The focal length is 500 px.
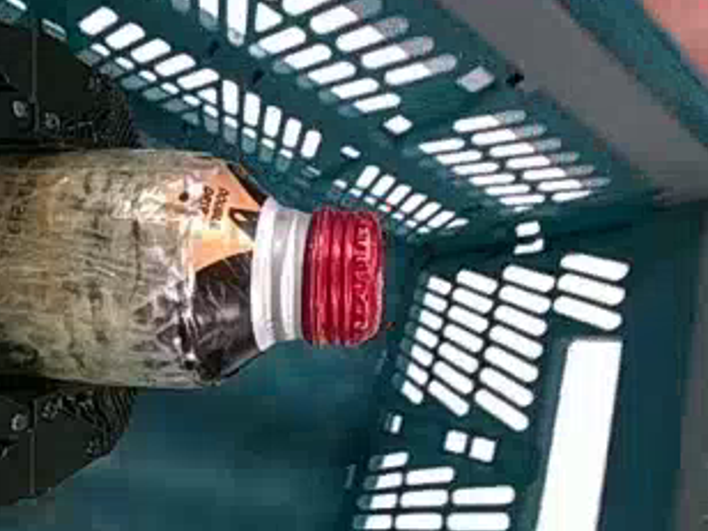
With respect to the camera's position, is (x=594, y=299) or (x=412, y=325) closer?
(x=594, y=299)

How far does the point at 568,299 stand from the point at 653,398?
0.244ft

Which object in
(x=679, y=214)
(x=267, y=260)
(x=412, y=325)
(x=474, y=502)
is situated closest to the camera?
(x=267, y=260)

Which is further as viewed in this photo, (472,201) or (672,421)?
(472,201)

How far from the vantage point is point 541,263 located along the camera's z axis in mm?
322

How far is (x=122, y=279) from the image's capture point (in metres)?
0.131

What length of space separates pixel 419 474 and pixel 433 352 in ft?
0.277

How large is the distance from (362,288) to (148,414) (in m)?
0.233

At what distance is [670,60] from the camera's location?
0.628ft

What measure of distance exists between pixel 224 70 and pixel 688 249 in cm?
24.6

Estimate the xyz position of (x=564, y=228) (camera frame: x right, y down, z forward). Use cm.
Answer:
(12.9, -2.3, 31.6)

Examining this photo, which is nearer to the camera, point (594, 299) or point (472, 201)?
point (594, 299)

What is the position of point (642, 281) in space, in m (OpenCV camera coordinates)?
(0.145, 0.008, 0.259)

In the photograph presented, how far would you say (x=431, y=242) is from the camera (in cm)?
40.7

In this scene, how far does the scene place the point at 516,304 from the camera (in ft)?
1.066

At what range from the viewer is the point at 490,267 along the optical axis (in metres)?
0.357

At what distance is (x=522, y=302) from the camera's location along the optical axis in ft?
1.053

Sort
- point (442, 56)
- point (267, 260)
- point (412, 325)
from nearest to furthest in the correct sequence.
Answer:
point (267, 260)
point (442, 56)
point (412, 325)

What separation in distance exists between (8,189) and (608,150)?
0.242 metres

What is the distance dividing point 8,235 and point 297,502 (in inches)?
11.66

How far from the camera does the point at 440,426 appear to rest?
1.114 feet

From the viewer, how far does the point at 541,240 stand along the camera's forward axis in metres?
0.331

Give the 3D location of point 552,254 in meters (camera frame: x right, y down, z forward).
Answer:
(0.123, -0.007, 0.317)
